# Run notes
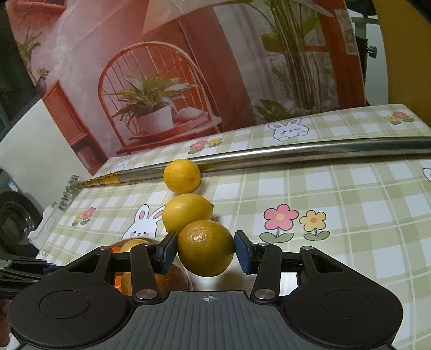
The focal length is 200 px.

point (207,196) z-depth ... 29.8 cm
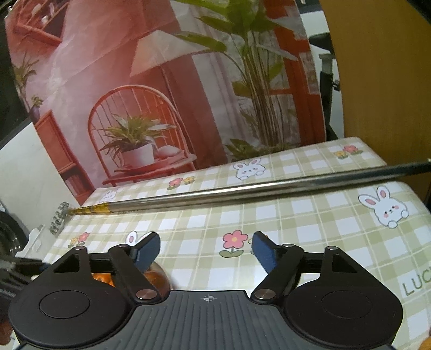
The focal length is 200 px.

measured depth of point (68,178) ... 85.6 cm
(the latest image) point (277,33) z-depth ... 45.4 cm
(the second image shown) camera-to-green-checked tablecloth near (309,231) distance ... 26.7 cm
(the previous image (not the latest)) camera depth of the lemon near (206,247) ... 12.3 cm
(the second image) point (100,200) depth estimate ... 61.1 cm
